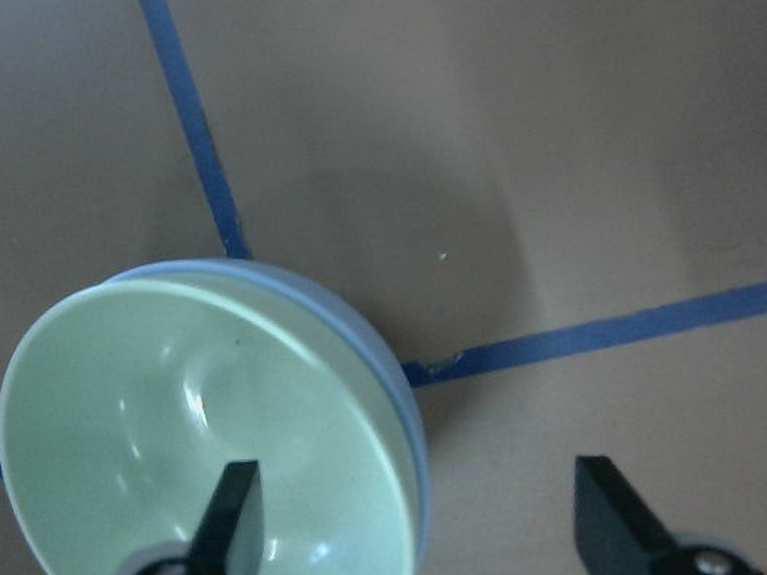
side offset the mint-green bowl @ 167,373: left: 8.5 cm
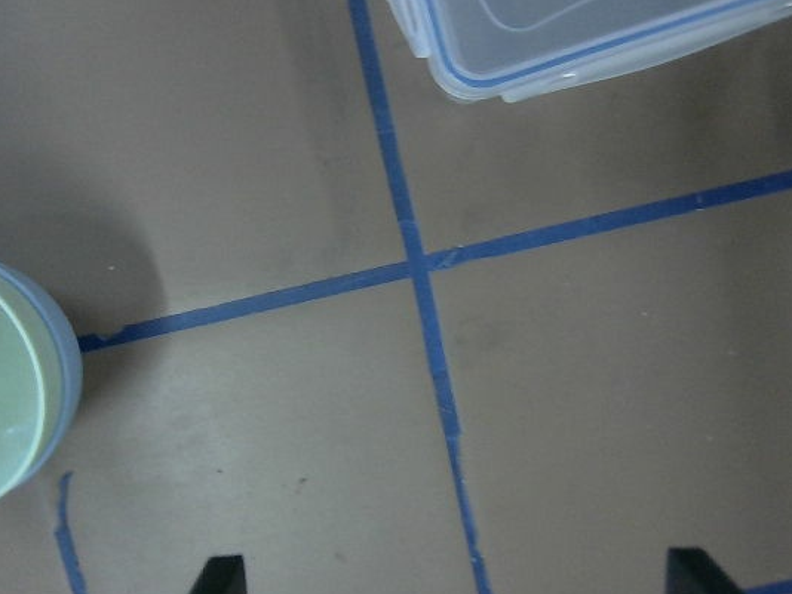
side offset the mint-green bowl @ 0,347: left: 24.4 cm
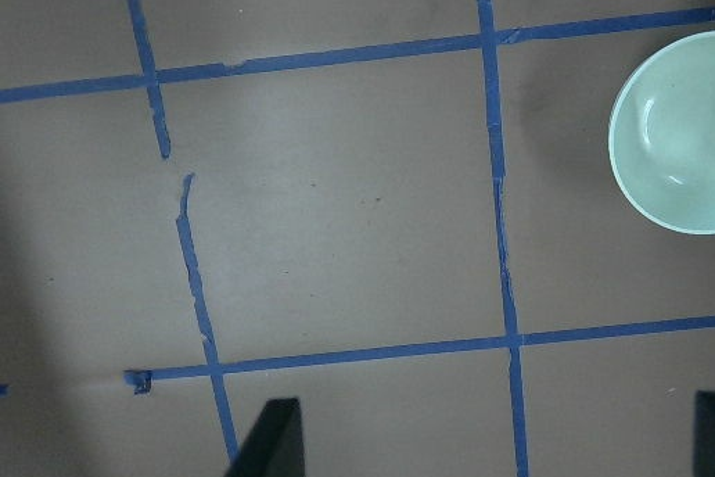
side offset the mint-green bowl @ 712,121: right: 18.0 cm
